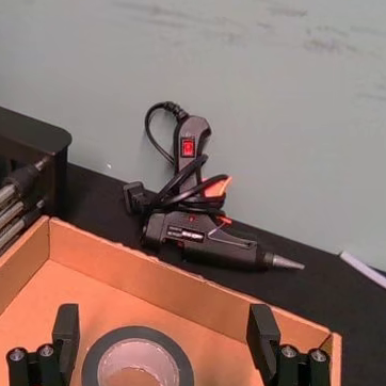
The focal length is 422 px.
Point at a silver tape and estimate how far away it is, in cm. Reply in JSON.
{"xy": [138, 368], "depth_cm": 24.8}
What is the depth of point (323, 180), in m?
0.321
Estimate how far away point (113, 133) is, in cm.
37.7
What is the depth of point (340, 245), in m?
0.347
